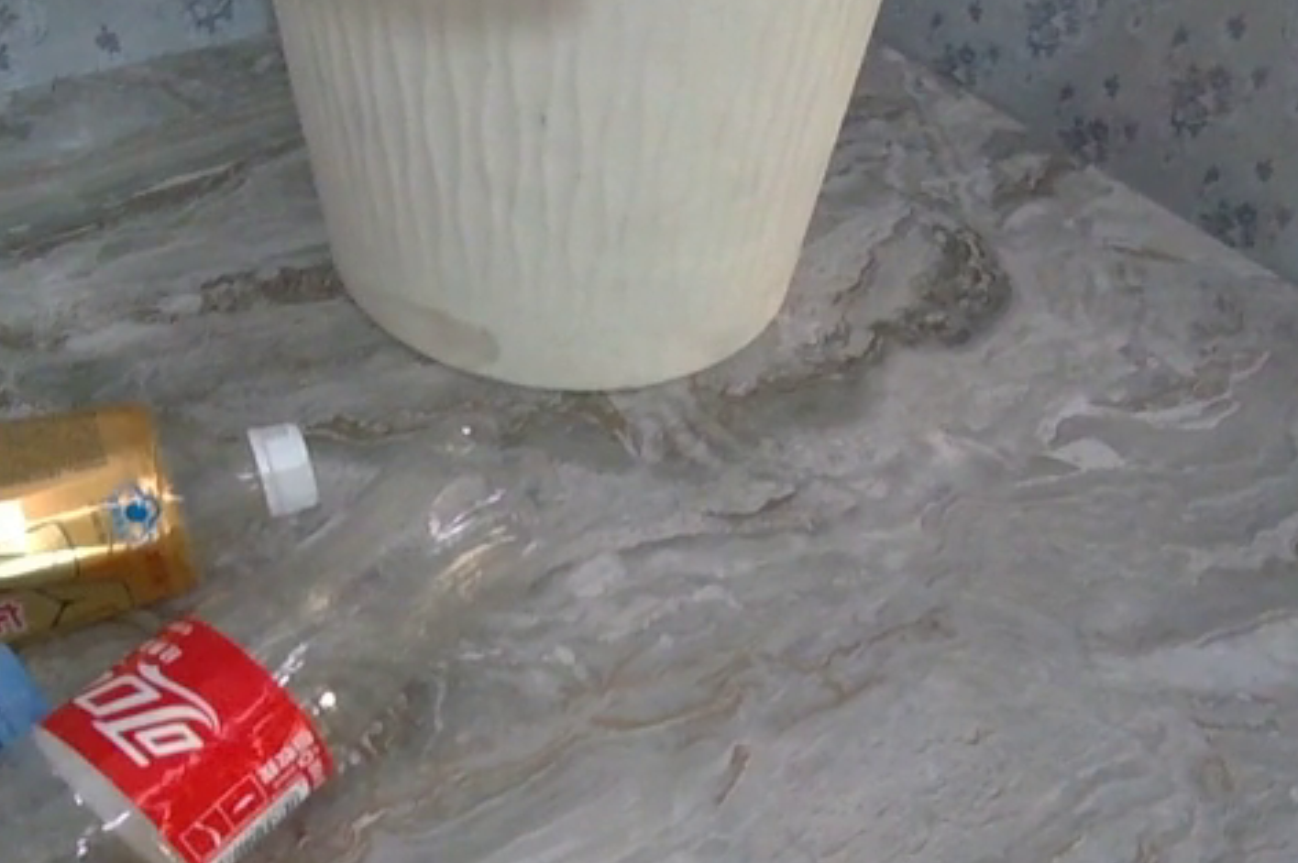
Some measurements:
With an aperture of 0.03 meters, is the gripper wide enough for the red label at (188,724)? True or false? Answer: false
To get the white cap at (279,449) onto the red label, is the required image direction down or up? Answer: down
